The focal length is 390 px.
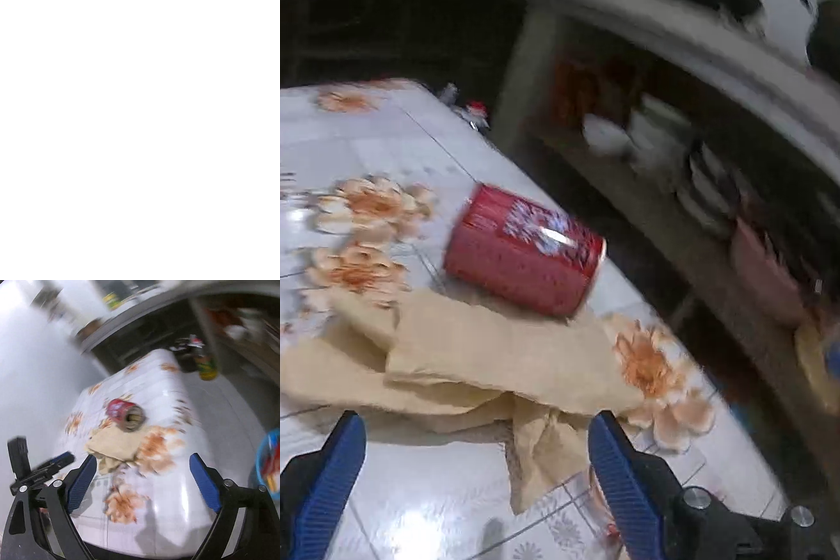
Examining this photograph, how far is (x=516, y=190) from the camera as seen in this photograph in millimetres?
382

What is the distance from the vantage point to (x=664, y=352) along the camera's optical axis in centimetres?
28.7

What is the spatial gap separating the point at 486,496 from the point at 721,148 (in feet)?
3.30

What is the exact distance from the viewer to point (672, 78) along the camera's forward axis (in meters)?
1.12

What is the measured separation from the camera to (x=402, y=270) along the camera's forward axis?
24.2 cm

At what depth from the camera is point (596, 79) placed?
0.97m

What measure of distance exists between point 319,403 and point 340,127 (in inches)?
13.42

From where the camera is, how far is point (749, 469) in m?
0.24

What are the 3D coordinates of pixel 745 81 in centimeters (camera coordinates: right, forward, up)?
(31.5, 53.2, 32.1)

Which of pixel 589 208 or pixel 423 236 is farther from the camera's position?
pixel 589 208

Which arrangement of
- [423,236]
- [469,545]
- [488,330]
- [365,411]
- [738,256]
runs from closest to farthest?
[469,545] < [365,411] < [488,330] < [423,236] < [738,256]

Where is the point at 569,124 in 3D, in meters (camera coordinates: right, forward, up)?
(0.039, 0.957, 0.394)

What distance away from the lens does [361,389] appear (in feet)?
0.50

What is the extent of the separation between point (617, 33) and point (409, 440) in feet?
2.67

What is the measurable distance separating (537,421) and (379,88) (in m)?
0.54

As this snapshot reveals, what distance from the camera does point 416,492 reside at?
14.7 centimetres

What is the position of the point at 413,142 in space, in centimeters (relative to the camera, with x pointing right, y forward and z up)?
(-15.0, 38.4, 15.1)

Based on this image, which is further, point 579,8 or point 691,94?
point 691,94

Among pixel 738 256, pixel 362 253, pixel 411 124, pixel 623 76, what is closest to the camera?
pixel 362 253

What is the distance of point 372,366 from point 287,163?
9.58 inches

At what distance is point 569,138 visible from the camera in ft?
3.03

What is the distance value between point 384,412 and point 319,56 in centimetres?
125.6

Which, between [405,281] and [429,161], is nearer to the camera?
[405,281]
